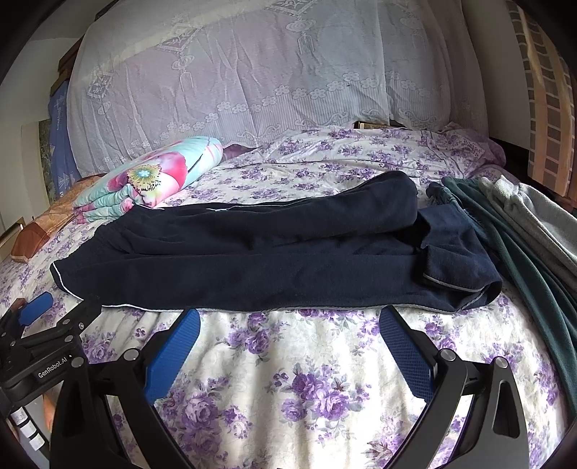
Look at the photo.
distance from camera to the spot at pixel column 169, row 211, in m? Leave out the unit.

0.400

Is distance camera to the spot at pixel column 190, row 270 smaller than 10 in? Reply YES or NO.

YES

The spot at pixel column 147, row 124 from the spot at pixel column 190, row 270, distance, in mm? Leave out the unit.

850

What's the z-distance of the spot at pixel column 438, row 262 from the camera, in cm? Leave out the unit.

18.4

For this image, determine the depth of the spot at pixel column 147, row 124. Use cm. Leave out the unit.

67.5

